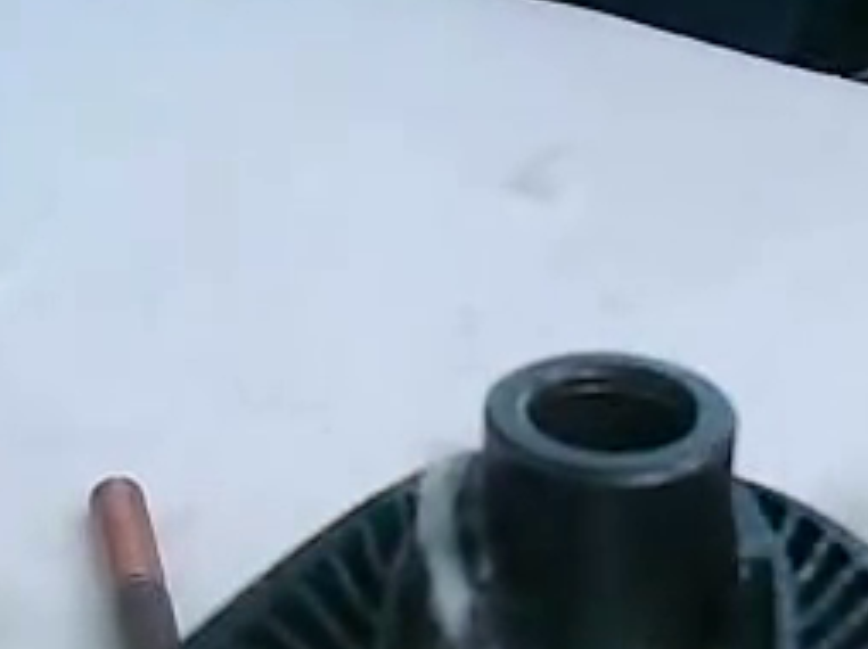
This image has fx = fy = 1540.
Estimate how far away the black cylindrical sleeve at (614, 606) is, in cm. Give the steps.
Actual size ≈ 1.9 cm
Endpoints: (480, 606), (722, 606)
Apparent size = 722 − 480 = 242 px
Depth = focal length × actual size ÷ apparent size = 1540 × 1.9 ÷ 242 = 12.1 cm
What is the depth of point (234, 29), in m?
0.448
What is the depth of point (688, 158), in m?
0.423
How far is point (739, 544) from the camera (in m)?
0.121
